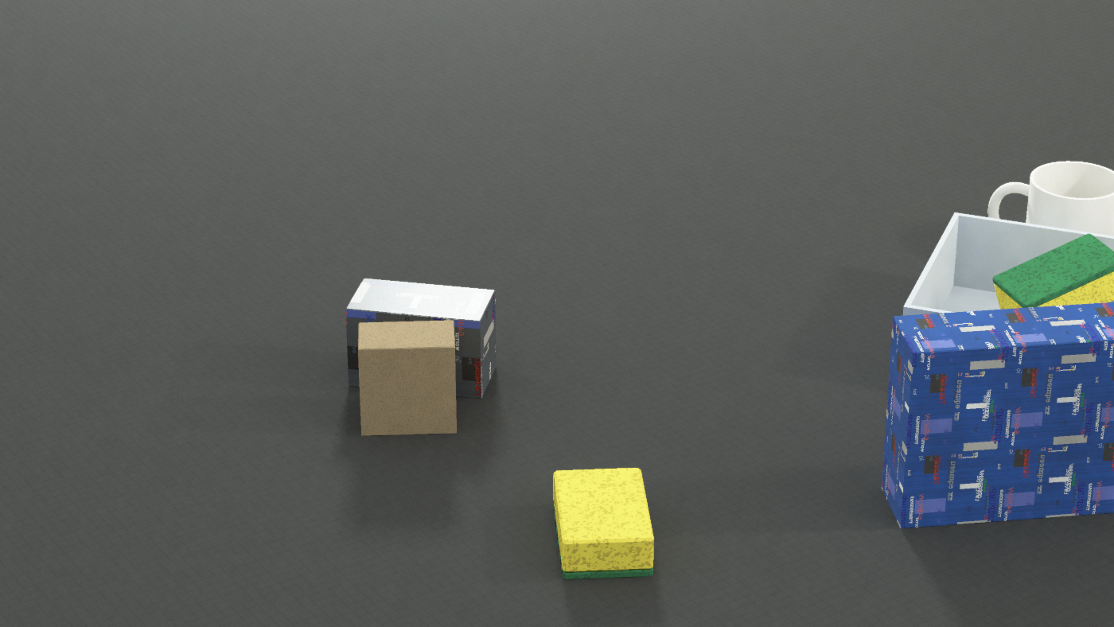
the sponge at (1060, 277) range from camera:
224 cm
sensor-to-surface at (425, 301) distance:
223 cm
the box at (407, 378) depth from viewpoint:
215 cm
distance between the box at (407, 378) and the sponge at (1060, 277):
57 cm
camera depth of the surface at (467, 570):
199 cm
